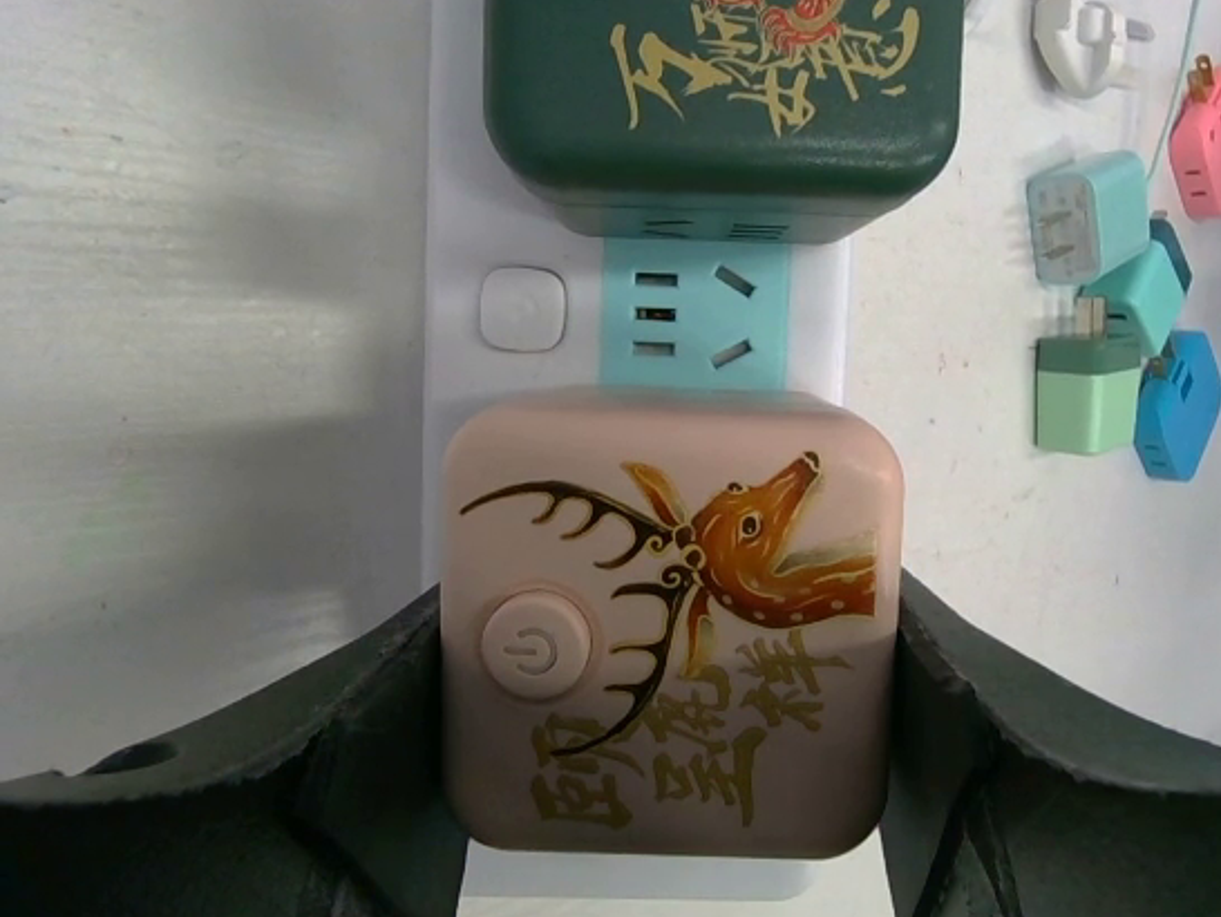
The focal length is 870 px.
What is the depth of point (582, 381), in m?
0.15
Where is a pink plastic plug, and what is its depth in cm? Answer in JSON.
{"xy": [1215, 142], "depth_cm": 40.6}
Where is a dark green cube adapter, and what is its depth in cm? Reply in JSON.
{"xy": [723, 57], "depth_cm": 9.7}
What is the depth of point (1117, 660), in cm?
41.9
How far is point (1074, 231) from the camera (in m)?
0.32
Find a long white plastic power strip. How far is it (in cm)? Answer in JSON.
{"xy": [488, 224], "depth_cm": 14.8}
